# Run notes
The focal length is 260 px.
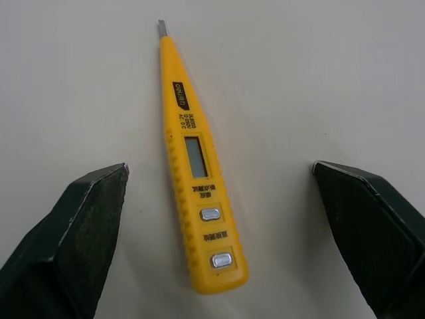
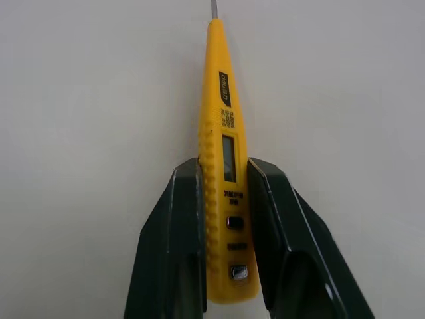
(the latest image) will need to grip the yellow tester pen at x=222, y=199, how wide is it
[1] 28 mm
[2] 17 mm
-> 2
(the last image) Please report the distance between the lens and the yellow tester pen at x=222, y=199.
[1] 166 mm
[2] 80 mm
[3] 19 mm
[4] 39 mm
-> 2
